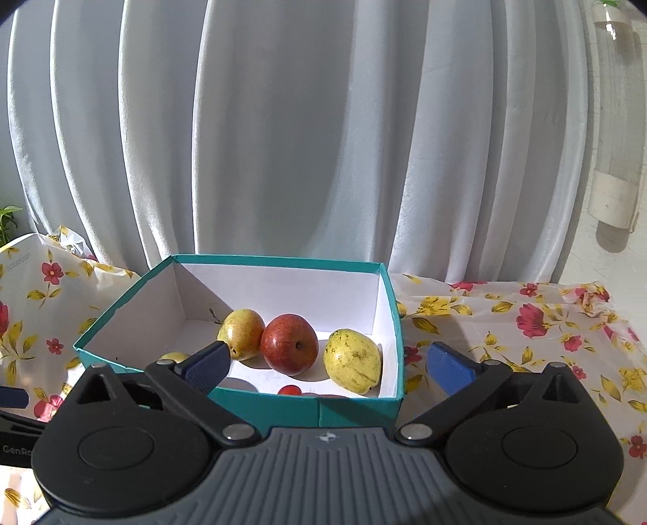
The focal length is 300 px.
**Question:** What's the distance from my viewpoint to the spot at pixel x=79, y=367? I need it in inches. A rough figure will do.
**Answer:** 12 in

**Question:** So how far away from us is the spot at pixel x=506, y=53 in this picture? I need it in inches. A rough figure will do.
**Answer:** 13 in

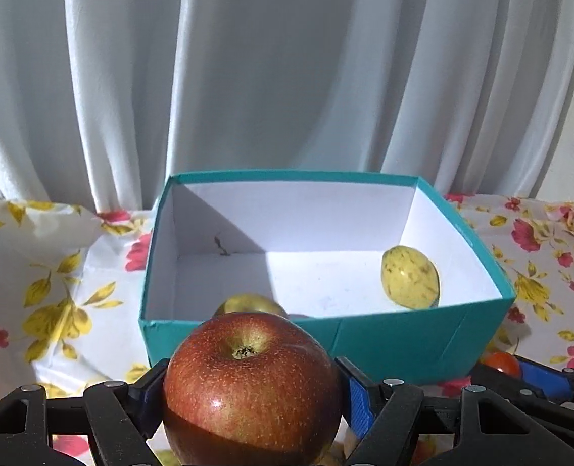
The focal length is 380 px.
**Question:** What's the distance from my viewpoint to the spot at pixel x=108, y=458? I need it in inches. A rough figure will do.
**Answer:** 2 in

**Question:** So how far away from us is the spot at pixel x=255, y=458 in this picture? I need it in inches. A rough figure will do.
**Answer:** 3 in

